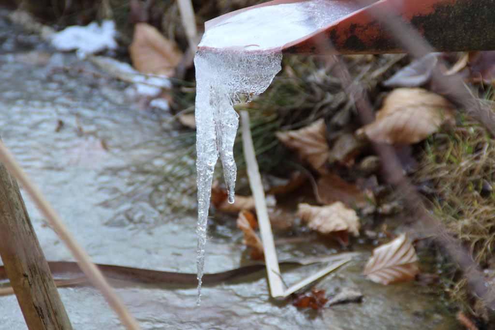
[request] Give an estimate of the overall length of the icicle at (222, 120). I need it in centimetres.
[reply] 19.6
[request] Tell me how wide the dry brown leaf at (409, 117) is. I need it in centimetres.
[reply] 5.8
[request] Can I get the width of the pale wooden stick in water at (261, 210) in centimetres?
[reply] 1.0
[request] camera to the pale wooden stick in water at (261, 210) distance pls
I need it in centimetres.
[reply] 64.9
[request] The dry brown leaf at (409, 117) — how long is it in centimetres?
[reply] 10.0
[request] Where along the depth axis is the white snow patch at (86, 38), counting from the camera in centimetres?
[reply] 111.3
